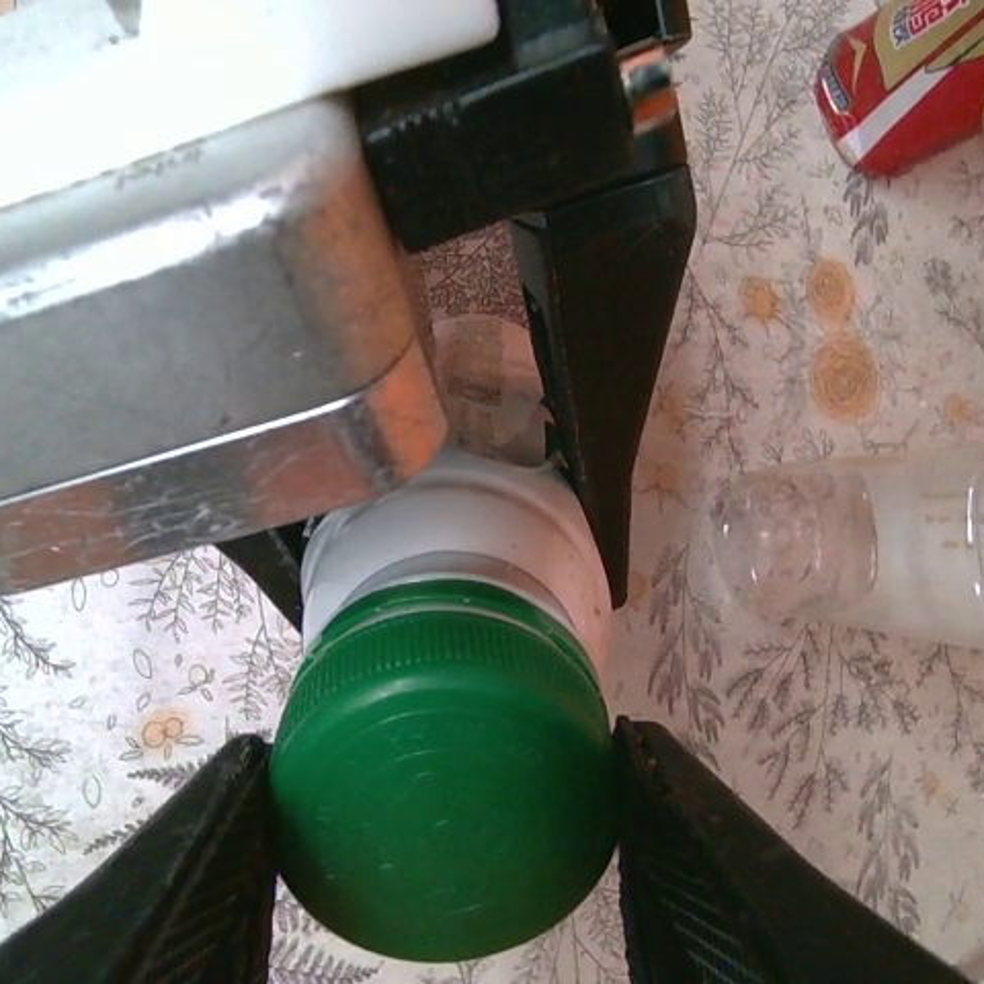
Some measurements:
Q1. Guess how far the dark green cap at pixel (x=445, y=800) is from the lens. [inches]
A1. 3

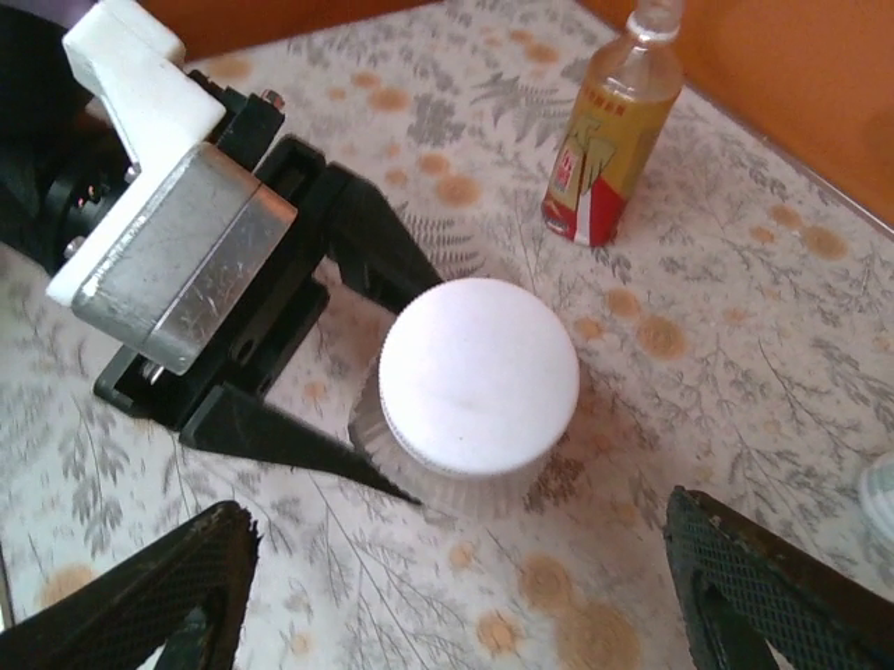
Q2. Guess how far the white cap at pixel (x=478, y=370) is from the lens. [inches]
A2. 4

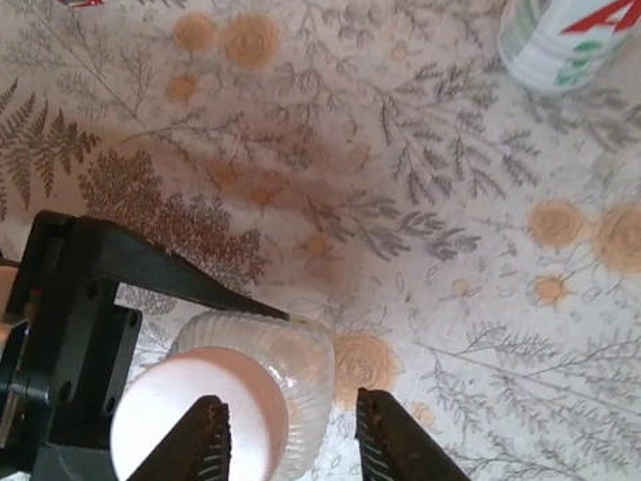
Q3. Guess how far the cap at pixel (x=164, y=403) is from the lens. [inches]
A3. 5

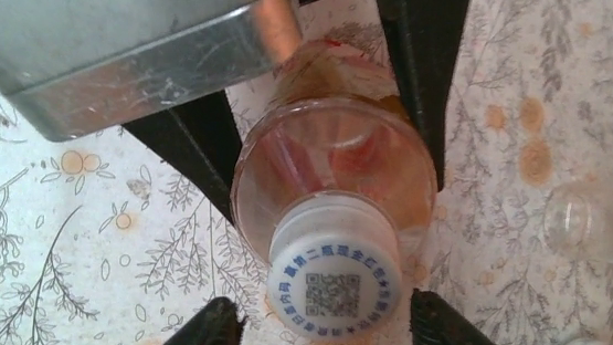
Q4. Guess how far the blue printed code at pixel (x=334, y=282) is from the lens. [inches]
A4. 4

